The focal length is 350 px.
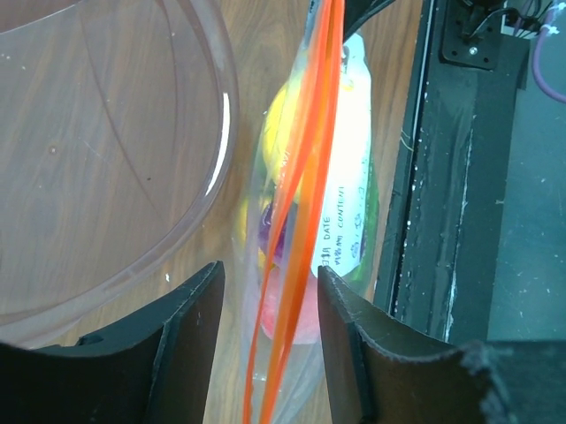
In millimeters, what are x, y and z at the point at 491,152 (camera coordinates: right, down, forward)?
(242, -75, 408)

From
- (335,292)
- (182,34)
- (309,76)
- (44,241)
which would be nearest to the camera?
(335,292)

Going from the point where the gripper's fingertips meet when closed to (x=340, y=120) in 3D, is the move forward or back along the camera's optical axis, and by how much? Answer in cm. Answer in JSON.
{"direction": "forward", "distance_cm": 4.0}

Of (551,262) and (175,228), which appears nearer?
(175,228)

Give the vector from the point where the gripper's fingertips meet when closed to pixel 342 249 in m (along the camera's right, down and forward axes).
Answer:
(0.040, -0.004, 0.052)

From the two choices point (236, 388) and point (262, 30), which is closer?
point (236, 388)

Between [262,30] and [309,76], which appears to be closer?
[309,76]

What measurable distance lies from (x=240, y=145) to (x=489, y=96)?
30.6 centimetres

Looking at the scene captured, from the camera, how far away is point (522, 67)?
0.421 metres

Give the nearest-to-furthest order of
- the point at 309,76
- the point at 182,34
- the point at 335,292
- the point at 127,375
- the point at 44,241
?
the point at 127,375, the point at 335,292, the point at 309,76, the point at 44,241, the point at 182,34

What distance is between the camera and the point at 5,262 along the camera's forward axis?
357mm

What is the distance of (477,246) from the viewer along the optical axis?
39.7 centimetres

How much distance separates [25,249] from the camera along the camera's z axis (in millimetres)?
360

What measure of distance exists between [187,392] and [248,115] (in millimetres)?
341

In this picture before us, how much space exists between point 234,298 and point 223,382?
0.090 m

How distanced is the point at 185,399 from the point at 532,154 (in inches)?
18.51

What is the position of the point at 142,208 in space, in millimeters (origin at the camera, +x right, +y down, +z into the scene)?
(-158, -7, 373)

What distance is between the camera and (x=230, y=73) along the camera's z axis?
395mm

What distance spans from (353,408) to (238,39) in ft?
1.360

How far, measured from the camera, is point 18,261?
358mm

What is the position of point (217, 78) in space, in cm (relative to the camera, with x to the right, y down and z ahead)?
(-8.2, -15.6, 39.2)

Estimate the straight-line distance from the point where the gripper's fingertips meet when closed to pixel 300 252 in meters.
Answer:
0.021

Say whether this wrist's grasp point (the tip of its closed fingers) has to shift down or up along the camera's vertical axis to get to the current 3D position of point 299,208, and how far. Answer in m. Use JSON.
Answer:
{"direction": "up", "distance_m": 0.028}

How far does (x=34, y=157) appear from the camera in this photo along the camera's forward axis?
0.369 m

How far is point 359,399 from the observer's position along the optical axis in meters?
0.068

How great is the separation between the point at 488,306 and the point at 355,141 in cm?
31.1

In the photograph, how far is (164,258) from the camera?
0.899ft
